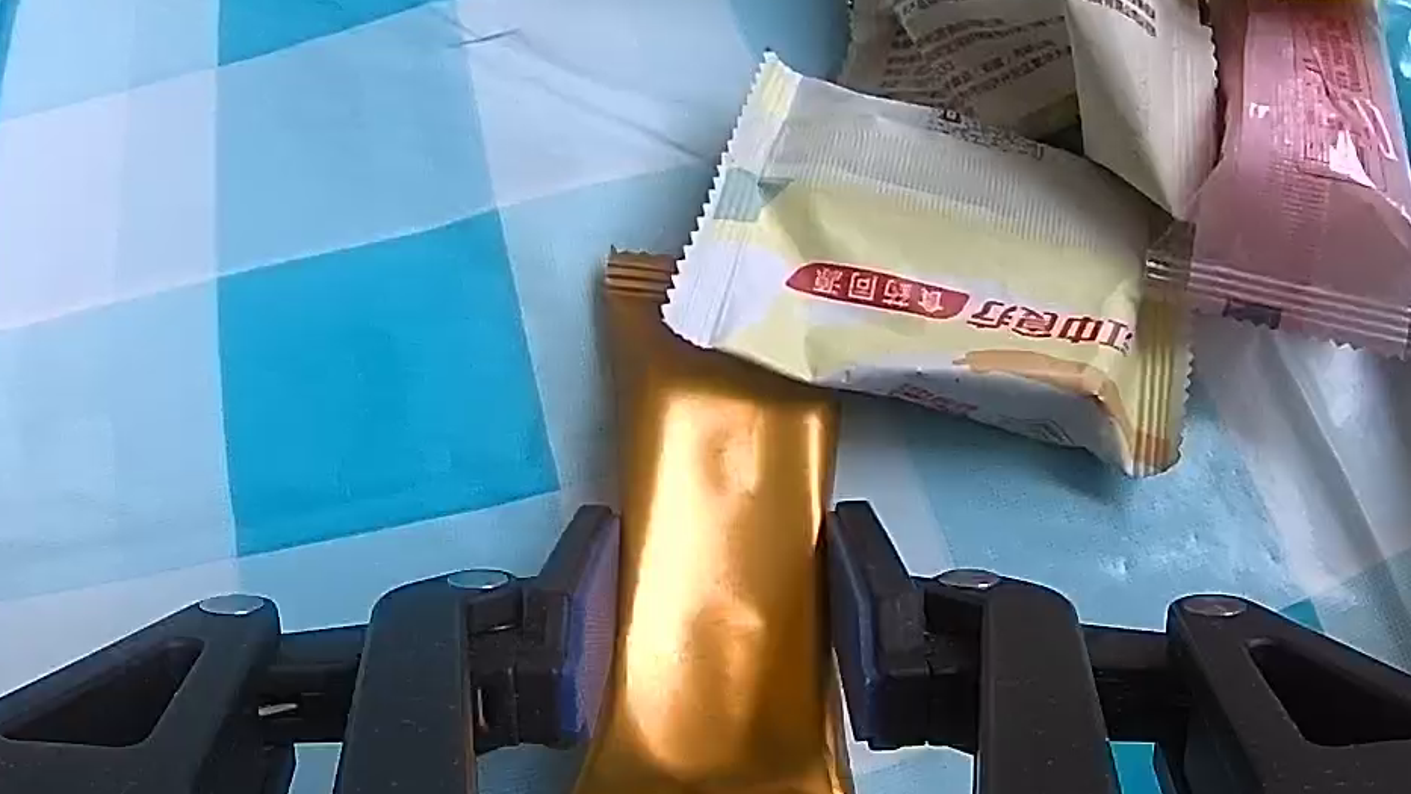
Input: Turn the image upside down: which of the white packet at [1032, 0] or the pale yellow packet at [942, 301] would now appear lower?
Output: the white packet
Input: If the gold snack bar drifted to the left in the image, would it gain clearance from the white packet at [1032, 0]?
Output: yes
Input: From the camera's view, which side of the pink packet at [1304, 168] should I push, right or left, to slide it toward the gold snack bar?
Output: right
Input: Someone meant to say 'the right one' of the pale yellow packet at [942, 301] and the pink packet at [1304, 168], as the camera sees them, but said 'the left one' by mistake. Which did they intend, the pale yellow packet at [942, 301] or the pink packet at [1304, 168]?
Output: the pink packet
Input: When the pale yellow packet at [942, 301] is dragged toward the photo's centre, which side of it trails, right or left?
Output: right
